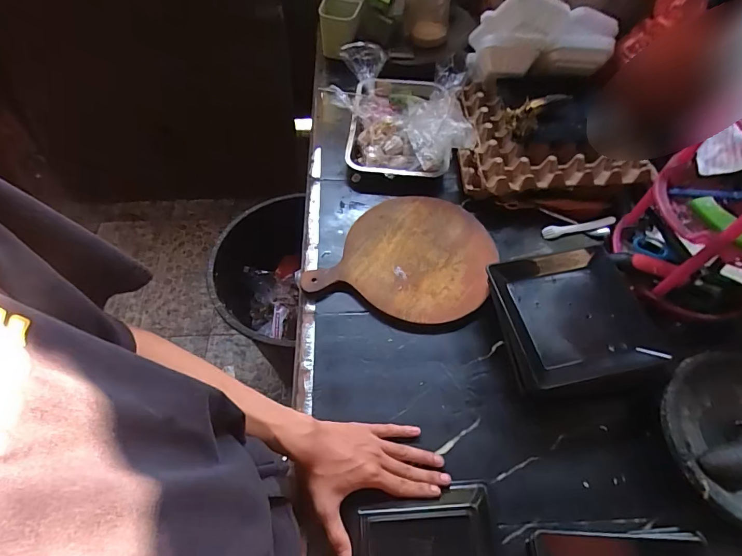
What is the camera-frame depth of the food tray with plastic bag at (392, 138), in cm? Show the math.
Edges: (347, 142), (452, 142)
Actual size across the view ≈ 20.8 cm
Size in the image = 452 - 347 = 105 px
Focal length ≈ 400 px
Depth = focal length × actual size / size in the image = 400 × 20.8 / 105 = 79.2 cm
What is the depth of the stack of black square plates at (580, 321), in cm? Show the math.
Edges: (508, 354), (659, 330)
Actual size across the view ≈ 23.0 cm
Size in the image = √((659 - 508)² + (354 - 330)²) = 153 px
Depth = focal length × actual size / size in the image = 400 × 23.0 / 153 = 60.1 cm
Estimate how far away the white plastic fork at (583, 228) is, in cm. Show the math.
Edges: (541, 234), (615, 222)
Actual size across the view ≈ 13.7 cm
Size in the image = √((615 - 541)² + (234 - 222)²) = 75 px
Depth = focal length × actual size / size in the image = 400 × 13.7 / 75 = 73.1 cm
